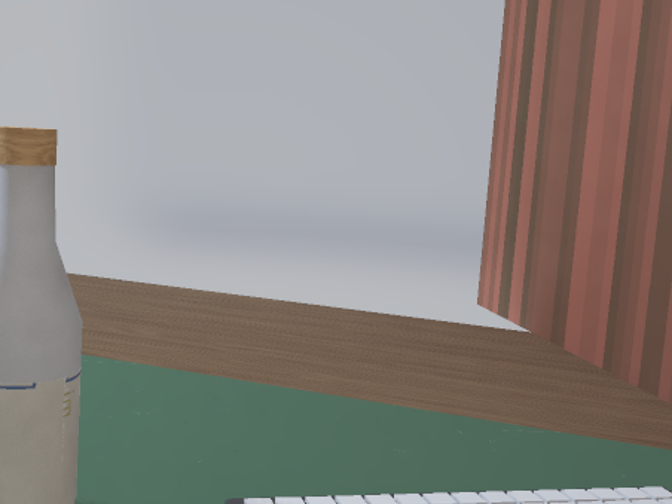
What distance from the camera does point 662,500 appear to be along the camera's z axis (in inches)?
23.97

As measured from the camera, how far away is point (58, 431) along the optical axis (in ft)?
1.39

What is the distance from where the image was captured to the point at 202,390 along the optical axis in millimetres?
812

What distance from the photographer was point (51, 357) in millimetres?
413

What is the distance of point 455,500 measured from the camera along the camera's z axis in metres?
0.58

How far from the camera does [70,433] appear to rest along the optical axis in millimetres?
431

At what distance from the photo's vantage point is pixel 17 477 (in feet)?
1.35

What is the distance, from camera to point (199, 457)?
0.65 m
